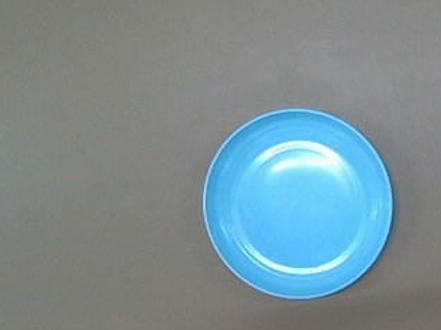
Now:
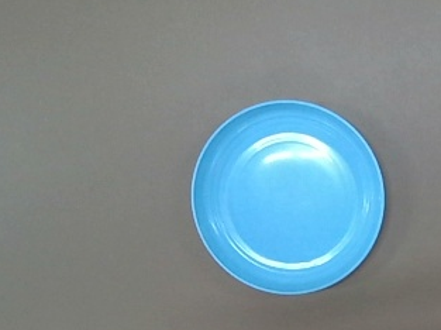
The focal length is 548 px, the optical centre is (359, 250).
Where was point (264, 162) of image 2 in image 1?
[274, 169]
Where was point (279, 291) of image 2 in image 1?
[288, 295]
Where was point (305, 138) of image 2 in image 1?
[315, 146]
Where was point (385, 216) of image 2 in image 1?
[392, 223]
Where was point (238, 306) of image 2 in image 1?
[247, 310]
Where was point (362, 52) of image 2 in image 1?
[372, 63]
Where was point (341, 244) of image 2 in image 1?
[349, 250]
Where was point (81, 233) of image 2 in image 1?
[93, 236]
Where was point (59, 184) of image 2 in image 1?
[73, 187]
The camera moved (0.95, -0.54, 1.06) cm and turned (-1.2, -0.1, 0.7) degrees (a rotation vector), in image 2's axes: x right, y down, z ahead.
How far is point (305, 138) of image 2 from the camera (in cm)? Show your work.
Match in image 1: (315, 146)
Lens distortion: small
Corrected for the turn = (315, 146) rotated by (1.2, 0.1, -0.7) degrees = (314, 135)
Parallax in x = 314 − 305 = 9 px, too small to triangulate
Depth ≈ 56.4 cm
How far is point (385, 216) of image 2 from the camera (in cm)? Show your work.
Match in image 1: (392, 223)
Lens distortion: small
Corrected for the turn = (392, 223) rotated by (1.2, 0.1, -0.7) degrees = (393, 211)
Parallax in x = 393 − 385 = 8 px, too small to triangulate
Depth ≈ 57.8 cm
